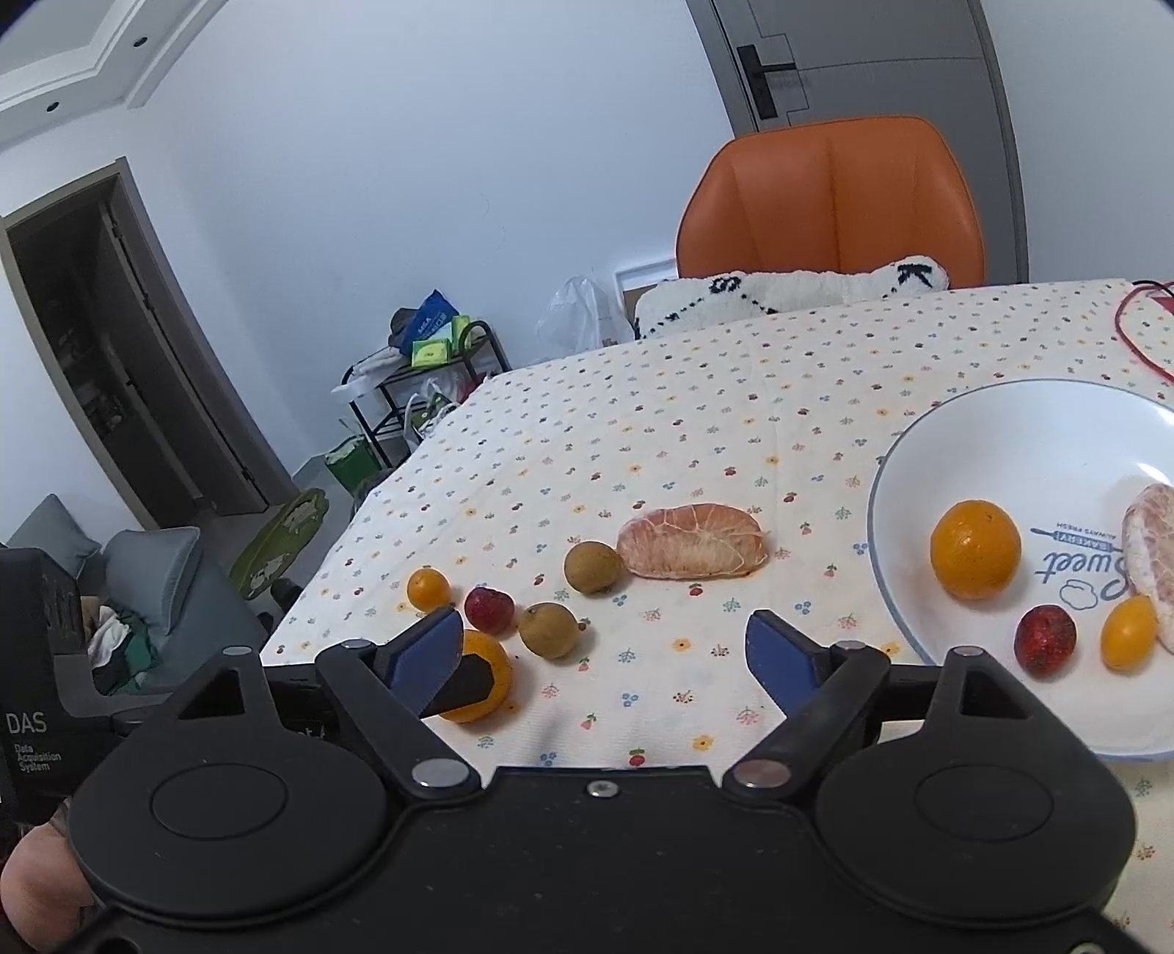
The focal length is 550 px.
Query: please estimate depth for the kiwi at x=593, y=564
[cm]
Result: I'd estimate 26.3 cm.
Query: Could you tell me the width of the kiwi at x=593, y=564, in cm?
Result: Around 2.8 cm across.
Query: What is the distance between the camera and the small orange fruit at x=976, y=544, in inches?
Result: 6.6 in, roughly.
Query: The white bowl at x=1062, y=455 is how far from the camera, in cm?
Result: Approximately 20.2 cm.
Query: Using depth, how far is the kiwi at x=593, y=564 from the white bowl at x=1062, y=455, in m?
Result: The distance is about 0.247 m.
